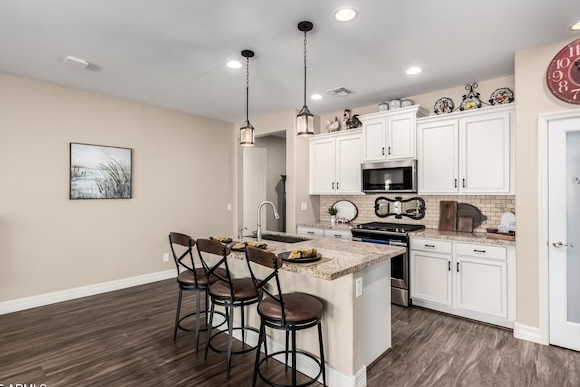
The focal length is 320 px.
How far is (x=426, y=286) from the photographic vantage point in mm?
3696

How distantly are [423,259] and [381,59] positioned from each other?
2.30 m

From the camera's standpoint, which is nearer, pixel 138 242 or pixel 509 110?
pixel 509 110

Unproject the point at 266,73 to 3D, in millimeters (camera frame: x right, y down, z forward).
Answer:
(-262, -1350, 3561)

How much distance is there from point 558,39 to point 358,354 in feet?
10.4

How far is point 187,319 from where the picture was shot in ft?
11.5

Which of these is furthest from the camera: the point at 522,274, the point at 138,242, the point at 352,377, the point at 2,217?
the point at 138,242

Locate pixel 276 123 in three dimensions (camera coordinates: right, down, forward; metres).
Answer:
(-0.22, -1.18, 5.33)

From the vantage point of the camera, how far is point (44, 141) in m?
3.97

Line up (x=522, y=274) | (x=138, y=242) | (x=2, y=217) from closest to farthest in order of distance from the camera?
(x=522, y=274), (x=2, y=217), (x=138, y=242)

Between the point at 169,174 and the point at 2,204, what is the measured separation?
2.04 meters

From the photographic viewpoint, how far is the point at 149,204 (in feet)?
16.1

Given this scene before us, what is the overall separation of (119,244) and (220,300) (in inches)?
114

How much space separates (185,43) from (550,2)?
2861 millimetres

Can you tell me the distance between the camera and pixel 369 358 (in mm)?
2511

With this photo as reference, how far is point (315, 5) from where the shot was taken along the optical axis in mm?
2275

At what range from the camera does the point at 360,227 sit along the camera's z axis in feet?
14.0

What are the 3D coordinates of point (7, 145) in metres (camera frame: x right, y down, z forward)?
(-3.26, -0.55, 3.71)

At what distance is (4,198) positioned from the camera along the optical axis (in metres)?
3.69

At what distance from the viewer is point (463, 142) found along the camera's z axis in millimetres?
3666

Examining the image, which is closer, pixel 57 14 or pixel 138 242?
pixel 57 14

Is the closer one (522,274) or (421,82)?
(522,274)

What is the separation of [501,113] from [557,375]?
2504mm
